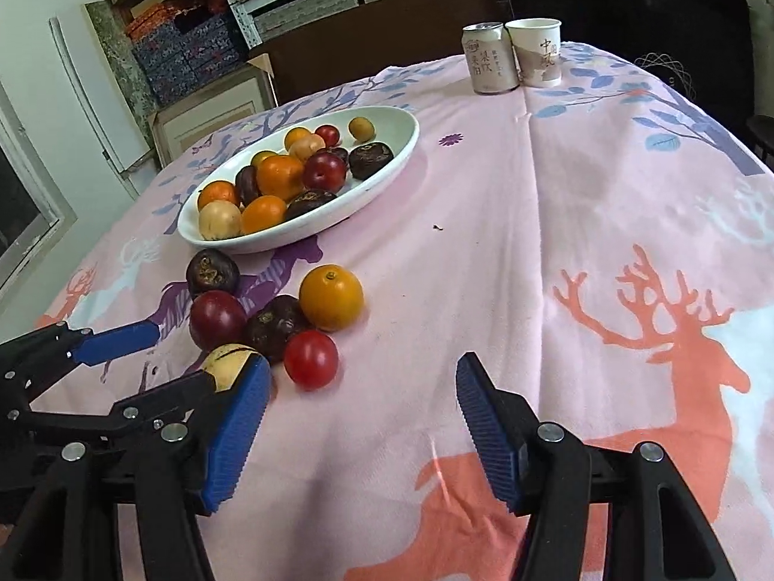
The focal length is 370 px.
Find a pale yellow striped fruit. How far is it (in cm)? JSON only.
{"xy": [227, 364], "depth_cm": 17.7}
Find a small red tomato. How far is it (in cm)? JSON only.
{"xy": [310, 358], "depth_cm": 17.6}
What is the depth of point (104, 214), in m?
1.243
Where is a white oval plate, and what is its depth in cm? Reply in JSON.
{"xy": [398, 160], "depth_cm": 27.3}
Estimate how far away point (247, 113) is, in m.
1.269
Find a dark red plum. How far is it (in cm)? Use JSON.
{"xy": [216, 319], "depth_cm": 21.2}
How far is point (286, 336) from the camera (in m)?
0.202
